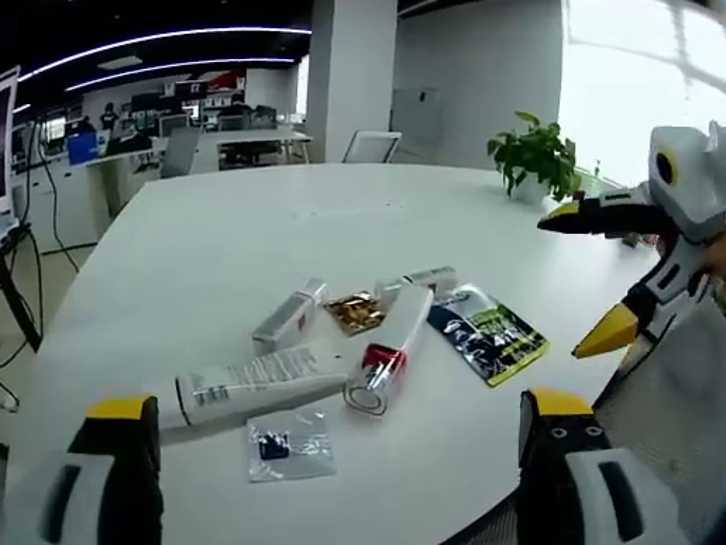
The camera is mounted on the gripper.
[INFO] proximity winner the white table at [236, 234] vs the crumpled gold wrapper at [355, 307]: The crumpled gold wrapper.
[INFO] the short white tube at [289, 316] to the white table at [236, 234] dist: 30 centimeters.
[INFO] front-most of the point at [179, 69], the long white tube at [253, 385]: The long white tube at [253, 385].
